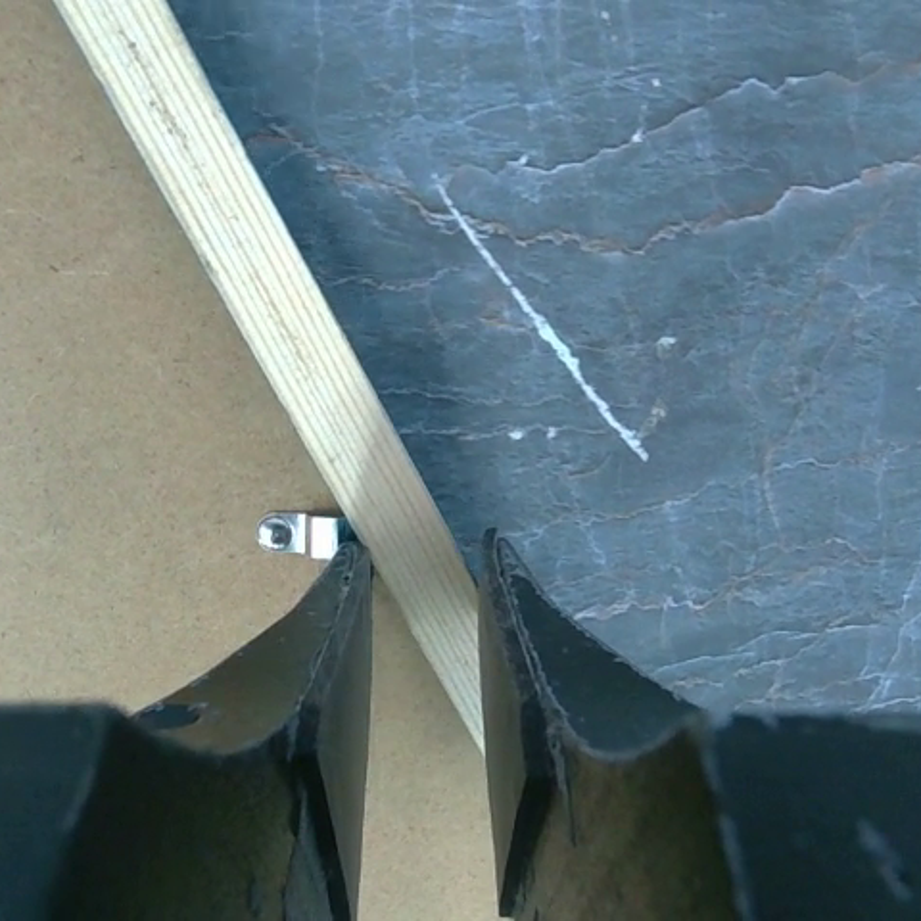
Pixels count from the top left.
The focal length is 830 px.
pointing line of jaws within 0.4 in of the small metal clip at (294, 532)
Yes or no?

No.

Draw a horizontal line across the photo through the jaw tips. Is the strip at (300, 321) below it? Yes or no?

No.

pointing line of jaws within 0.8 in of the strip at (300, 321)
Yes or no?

No.

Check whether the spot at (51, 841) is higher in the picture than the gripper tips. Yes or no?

No.

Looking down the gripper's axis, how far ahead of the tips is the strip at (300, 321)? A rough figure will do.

0.02 m.

